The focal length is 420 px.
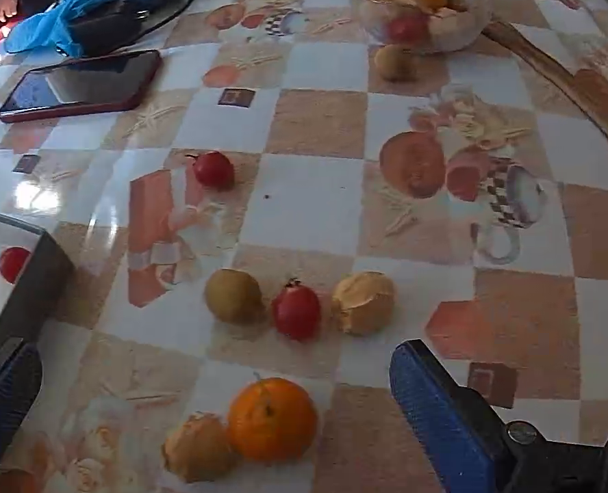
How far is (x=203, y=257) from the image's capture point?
221mm

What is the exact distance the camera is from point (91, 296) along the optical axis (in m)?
0.212

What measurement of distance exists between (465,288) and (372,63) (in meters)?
0.188

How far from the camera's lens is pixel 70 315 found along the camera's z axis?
0.206 meters

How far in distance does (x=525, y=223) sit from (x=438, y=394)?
16.4 cm

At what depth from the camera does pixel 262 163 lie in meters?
0.253

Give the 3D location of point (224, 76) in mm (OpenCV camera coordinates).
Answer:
(-58, -131, 304)

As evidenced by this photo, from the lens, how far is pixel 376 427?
172mm

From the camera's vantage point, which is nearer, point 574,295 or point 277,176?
point 574,295

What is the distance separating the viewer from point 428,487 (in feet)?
0.510

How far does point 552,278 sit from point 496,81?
0.160 metres

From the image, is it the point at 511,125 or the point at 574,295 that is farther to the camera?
the point at 511,125

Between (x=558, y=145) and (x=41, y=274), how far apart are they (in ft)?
1.084

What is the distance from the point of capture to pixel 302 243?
0.729 feet

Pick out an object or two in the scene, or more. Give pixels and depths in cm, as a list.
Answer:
- orange (271,418): 14.9 cm
- peeled fruit (198,446): 14.9 cm

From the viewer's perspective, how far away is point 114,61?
32.5 cm

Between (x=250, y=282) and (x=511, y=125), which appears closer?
(x=250, y=282)

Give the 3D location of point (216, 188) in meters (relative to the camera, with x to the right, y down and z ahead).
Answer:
(-0.051, -0.034, 0.244)
